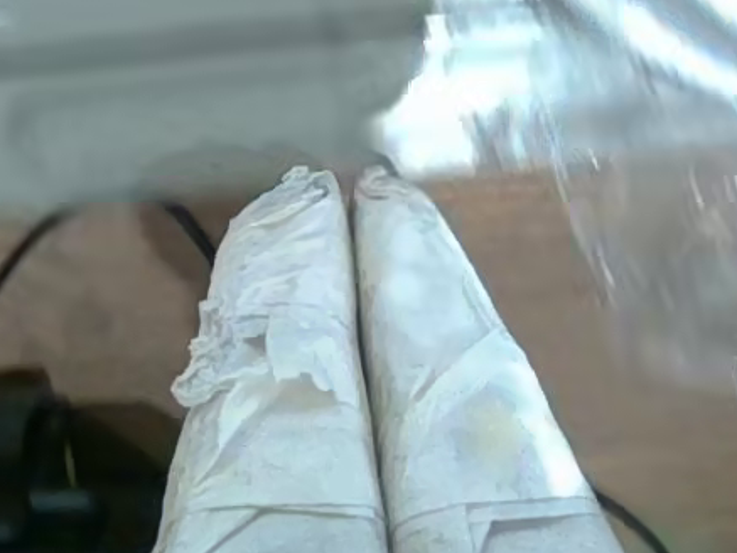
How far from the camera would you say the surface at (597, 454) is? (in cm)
86 centimetres
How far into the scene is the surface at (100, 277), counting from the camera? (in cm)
78 centimetres
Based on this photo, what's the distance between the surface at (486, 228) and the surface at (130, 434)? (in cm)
31 centimetres
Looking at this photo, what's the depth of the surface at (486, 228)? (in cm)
79 centimetres
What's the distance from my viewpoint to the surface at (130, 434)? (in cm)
82 centimetres
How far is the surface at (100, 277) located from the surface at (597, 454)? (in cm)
40 centimetres
